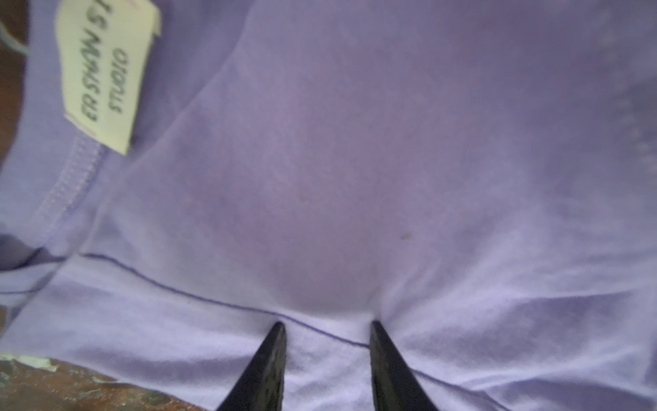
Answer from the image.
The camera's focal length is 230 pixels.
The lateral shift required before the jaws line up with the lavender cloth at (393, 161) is 2 cm right.
